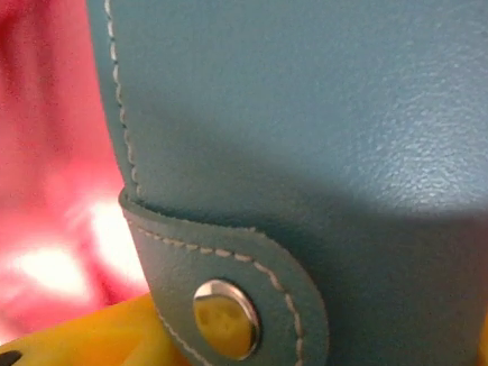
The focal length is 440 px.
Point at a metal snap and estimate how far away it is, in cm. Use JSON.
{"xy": [226, 319], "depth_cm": 5.6}
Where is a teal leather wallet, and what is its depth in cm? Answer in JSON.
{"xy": [329, 94], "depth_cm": 5.0}
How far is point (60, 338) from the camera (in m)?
0.067
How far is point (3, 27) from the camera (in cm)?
17.7
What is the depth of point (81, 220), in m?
0.184
